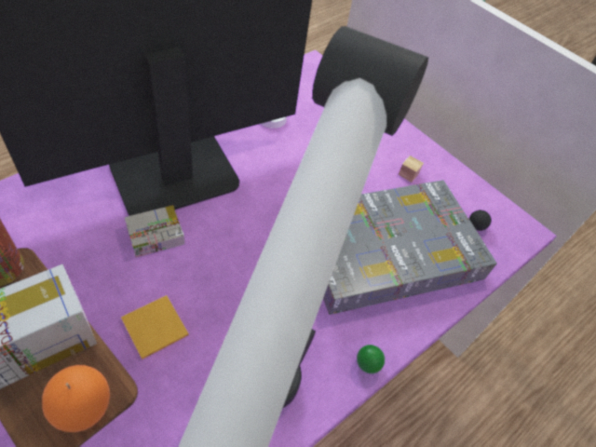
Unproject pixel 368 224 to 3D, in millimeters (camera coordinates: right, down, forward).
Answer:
(122, 2, 889)

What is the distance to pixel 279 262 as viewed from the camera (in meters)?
0.352

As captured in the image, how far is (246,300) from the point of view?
0.350 meters

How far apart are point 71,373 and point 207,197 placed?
19.79 inches

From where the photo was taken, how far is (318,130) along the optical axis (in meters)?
0.405

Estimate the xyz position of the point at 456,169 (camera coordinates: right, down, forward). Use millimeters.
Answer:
(330, -112, 1076)

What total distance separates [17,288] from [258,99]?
1.837ft

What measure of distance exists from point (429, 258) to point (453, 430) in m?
0.850

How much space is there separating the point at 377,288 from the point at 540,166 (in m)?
0.517

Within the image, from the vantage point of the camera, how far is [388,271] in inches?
32.88

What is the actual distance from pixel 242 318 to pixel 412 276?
541 millimetres

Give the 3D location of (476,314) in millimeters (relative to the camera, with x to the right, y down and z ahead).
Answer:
(501, 256, 1458)

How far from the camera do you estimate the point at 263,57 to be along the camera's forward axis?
86.0cm

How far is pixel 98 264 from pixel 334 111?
1.925ft

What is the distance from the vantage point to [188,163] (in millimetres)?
927

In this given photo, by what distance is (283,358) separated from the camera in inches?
13.03

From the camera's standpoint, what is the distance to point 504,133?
43.91 inches

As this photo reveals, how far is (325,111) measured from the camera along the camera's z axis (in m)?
0.415
